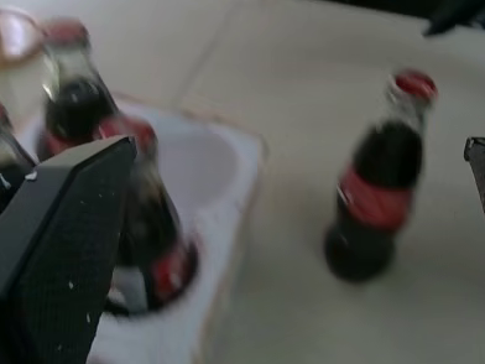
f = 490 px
Any idea how wide the bottle at x=376, y=185 is? Answer: 45 millimetres.
Looking at this photo, what's the depth of the bottle at x=376, y=185? Answer: 320 millimetres.
